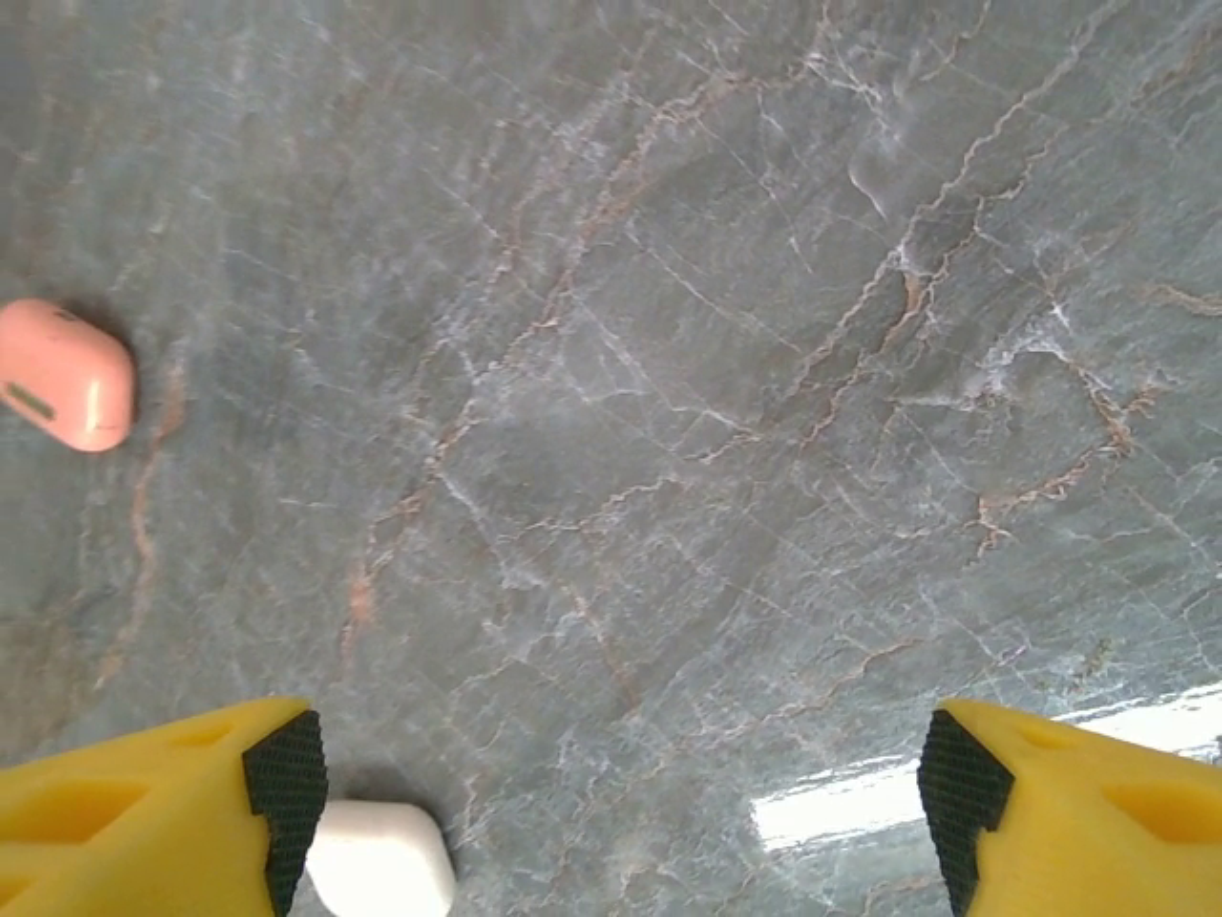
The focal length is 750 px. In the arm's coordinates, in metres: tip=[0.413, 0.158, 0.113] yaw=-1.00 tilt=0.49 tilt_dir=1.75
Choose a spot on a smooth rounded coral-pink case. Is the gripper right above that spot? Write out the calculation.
Smooth rounded coral-pink case: at (65, 373)
Spot straight below the gripper: (803, 499)
Gap right in the image ≈ -0.249 m
Gap up in the image ≈ 0.018 m
Image right, in the arm's axes = (cos(yaw), sin(yaw)) = (cos(-1.00), sin(-1.00)) = (0.540, -0.841)
Image up, in the arm's axes = (-sin(yaw), cos(yaw)) = (0.841, 0.540)
Move = gap right · image right + gap up · image up = -0.249 · (0.540, -0.841) + 0.018 · (0.841, 0.540) = (-0.119, 0.219) m
Goal = tip + move = (0.413, 0.158) + (-0.119, 0.219) = (0.294, 0.377) m
Length of the move = √((-0.119)² + 0.219²) = 0.249 m
Lined up (within 0.02 m)? 0.249 ≥ 0.02, so no
